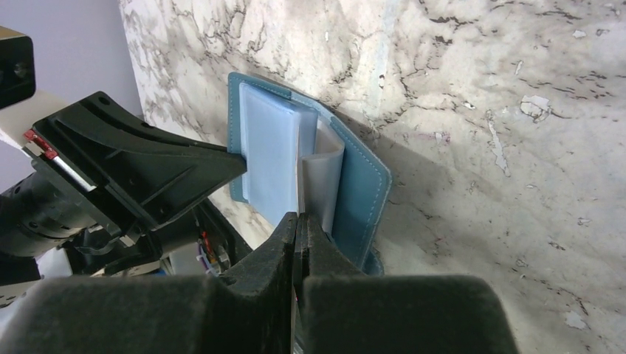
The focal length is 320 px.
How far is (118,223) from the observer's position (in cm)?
22.3

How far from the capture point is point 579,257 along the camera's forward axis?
0.100 m

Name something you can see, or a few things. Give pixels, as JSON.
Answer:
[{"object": "raised clear sleeve", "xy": [320, 170]}]

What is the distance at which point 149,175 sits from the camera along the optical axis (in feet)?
0.750

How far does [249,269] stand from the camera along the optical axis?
0.267ft

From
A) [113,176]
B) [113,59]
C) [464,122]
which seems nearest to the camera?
[464,122]

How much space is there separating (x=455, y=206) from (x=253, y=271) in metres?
0.089

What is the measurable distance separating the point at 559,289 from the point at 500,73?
2.98 inches

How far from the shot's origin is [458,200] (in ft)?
0.421

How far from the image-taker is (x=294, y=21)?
0.569ft

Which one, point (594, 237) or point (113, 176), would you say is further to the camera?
point (113, 176)

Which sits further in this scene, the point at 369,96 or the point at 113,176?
the point at 113,176

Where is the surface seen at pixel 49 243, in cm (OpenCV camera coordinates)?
(-20.9, 5.1, 24.9)

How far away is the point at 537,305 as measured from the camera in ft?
0.378

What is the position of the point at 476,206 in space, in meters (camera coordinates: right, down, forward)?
(0.062, 0.010, 0.122)

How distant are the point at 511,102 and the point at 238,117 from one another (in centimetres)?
17.0

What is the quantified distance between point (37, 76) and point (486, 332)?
25.91 inches

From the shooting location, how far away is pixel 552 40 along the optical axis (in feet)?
0.294
